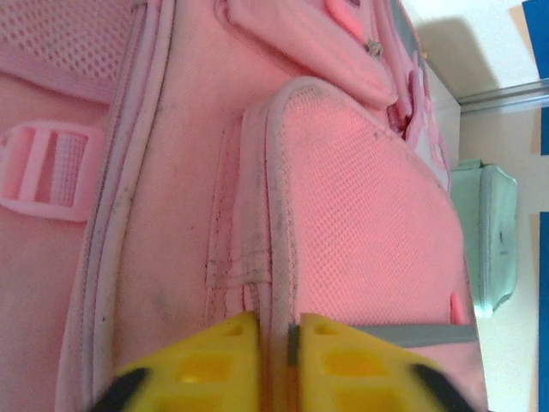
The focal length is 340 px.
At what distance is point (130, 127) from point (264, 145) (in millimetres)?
42

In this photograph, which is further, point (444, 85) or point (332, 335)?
point (444, 85)

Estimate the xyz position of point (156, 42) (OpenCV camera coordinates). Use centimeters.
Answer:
(-3.9, -5.4, 11.1)

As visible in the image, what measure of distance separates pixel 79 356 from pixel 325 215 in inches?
3.40

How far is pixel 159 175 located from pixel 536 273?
2.477 ft

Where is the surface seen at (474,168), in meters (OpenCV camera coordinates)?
(0.305, -0.056, 0.511)

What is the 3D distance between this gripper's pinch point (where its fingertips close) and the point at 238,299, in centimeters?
1.6

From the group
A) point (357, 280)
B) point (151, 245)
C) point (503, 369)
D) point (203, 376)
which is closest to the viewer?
point (203, 376)

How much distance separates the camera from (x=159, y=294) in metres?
0.105

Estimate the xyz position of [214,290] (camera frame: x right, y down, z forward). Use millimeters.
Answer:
(-20, 28, 112)

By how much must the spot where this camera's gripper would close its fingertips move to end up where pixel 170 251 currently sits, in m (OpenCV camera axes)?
(-0.036, -0.020, 0.016)

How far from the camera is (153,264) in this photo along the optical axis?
10.5cm

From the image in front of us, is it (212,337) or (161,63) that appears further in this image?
(161,63)

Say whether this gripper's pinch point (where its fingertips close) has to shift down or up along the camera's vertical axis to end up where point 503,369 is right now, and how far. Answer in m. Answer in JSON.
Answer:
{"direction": "down", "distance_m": 0.280}

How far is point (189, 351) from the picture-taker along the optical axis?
7.1 centimetres

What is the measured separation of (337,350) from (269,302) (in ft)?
0.081

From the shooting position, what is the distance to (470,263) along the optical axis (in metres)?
0.480

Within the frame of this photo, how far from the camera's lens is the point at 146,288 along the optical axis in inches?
4.03

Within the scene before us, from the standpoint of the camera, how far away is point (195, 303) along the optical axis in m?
0.112

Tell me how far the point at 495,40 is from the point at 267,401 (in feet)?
2.150

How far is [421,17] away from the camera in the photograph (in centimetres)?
49.8

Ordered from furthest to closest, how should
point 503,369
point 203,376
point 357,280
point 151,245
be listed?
point 503,369, point 357,280, point 151,245, point 203,376

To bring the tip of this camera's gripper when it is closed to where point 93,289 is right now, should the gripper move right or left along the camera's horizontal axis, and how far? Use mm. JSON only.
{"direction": "left", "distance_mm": 52}

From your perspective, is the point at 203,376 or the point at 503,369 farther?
the point at 503,369

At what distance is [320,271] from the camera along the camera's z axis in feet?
0.370

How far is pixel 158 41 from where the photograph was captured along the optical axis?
111 millimetres

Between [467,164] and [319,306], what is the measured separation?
0.539 m
